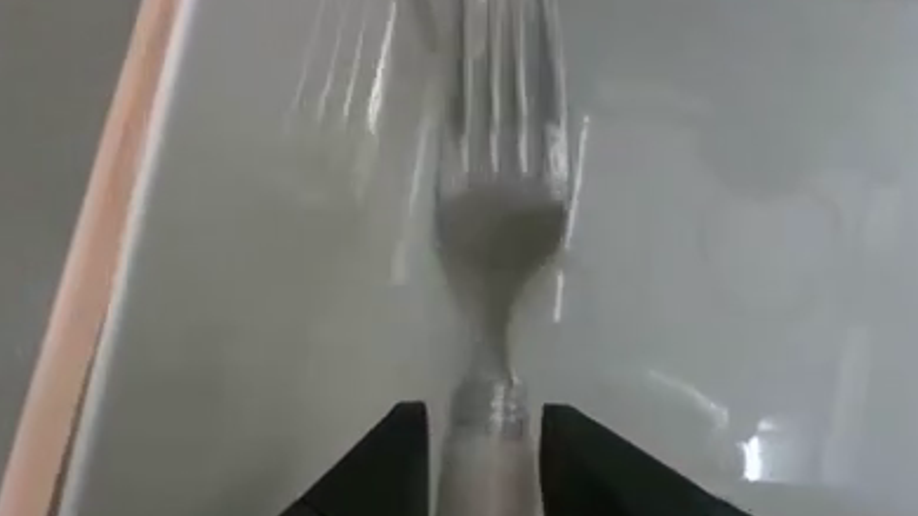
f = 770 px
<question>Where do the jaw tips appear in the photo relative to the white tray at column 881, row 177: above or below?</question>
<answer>below</answer>
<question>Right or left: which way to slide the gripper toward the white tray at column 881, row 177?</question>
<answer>right</answer>
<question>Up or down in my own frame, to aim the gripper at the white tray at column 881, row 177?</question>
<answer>up</answer>
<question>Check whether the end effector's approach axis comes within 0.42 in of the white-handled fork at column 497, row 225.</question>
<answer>nope</answer>
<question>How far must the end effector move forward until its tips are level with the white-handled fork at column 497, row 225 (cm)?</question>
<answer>2.2 cm</answer>
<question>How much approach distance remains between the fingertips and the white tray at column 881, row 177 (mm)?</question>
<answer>25 mm</answer>
